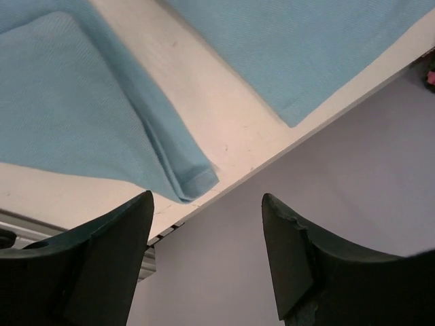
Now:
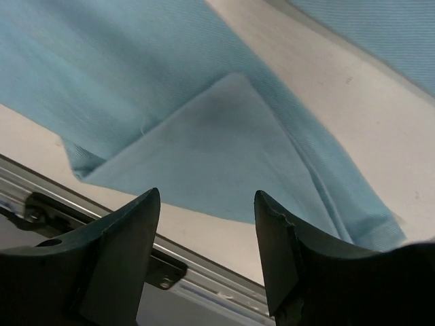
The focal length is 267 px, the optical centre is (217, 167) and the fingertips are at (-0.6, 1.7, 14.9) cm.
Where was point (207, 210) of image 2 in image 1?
[40, 164]
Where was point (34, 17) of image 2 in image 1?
out of view
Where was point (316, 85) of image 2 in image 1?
[146, 44]
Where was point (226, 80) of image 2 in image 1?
[52, 18]
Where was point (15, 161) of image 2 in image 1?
out of view
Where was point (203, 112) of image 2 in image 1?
[25, 49]
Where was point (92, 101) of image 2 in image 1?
out of view
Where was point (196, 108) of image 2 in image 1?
[15, 43]
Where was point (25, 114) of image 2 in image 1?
out of view
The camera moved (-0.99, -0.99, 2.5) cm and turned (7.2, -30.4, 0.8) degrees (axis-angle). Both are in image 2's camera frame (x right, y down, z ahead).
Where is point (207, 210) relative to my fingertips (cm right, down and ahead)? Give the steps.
Match in image 1: (40, 164)
Lens distortion: small
Without the rotation = (40, 164) rotated by (-7.2, 30.4, -0.8) degrees = (202, 197)
Parallax in y = 197 - 210 = -13 px
Pixels from centre = 197 - 167 = 30 px
Depth = (focal length · move down - pixels from centre · move ahead) / parallax = (267 · (-0.99) - 30 · 2.5) / (-13) = (-264.33 - 75) / (-13) = -339.33 / (-13) = 26.1 cm
Right of the camera = (x - centre x) · depth / focal length = (207 - 217) · 26.1 / 267 = -1.0 cm
Down from the camera = (y - centre y) · depth / focal length = (210 - 167) · 26.1 / 267 = 4.2 cm
Offset = (right, down, depth) - fingertips = (-1.0, 4.2, 26.1) - (-0.6, 1.7, 14.9) = (-0.4, 2.5, 11.2) cm
Between the fingers? no
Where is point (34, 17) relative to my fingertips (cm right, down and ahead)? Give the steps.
Match in image 1: out of view, so can't triangulate
Estimated depth ≈ 16.5 cm
Right of the camera ≈ -11.5 cm
Down from the camera ≈ -9.3 cm
Offset = (right, down, depth) - fingertips = (-11.5, -9.3, 16.5) - (-0.6, 1.7, 14.9) = (-10.9, -11.0, 1.6) cm
Between the fingers? no
